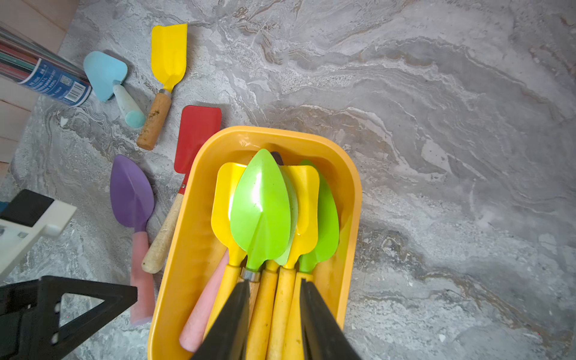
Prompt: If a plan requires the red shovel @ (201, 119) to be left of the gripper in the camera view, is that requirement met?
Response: yes

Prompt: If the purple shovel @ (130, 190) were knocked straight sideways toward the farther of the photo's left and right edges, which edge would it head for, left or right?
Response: right

